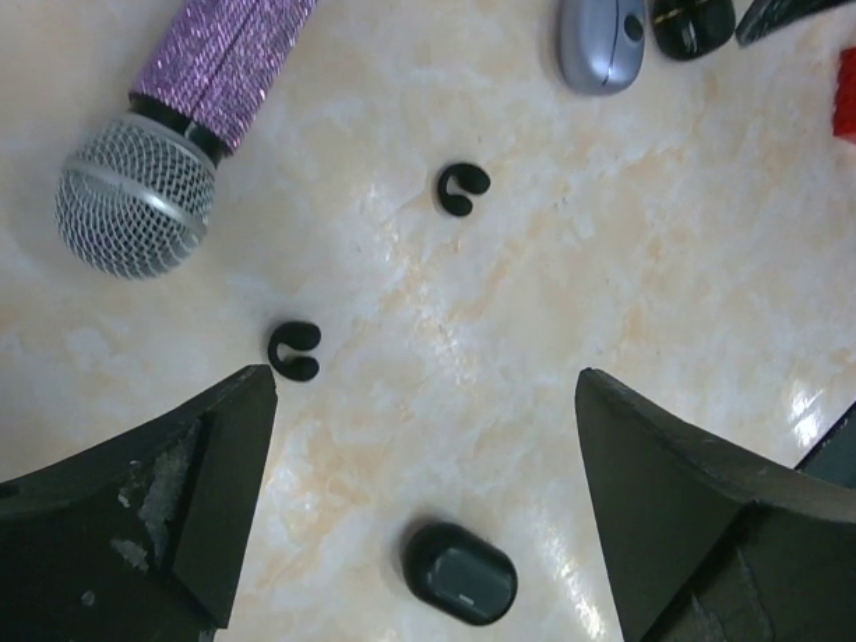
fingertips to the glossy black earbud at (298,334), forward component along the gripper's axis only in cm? The gripper's remaining advance to be level with the glossy black earbud at (298,334) is 7.7 cm.
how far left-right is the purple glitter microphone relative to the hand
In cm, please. The side offset from the fingertips to the purple glitter microphone works out to 9.1 cm left.
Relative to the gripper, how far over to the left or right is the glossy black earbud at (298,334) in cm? The lateral offset of the glossy black earbud at (298,334) from the gripper fingertips is 5.3 cm left.
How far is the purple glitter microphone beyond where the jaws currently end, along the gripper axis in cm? The axial distance from the jaws to the purple glitter microphone is 7.5 cm.
